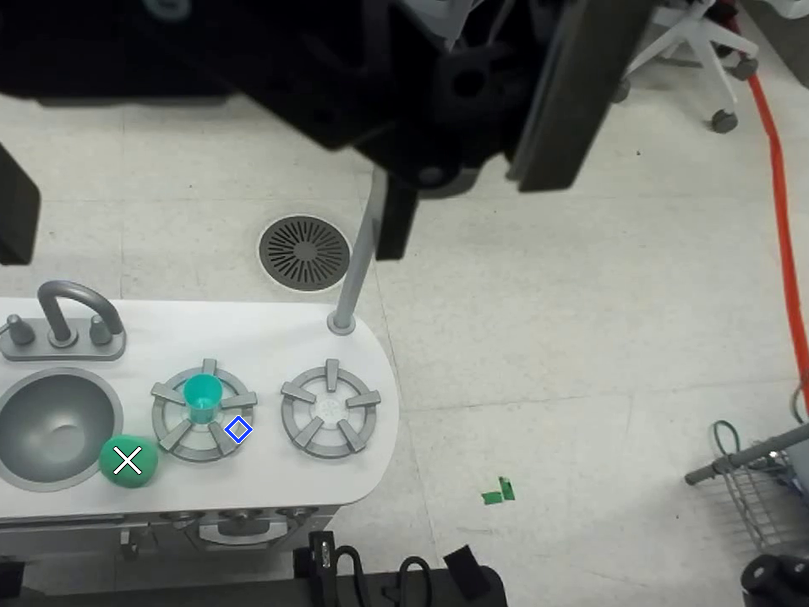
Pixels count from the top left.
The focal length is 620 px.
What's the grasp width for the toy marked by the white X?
72 millimeters
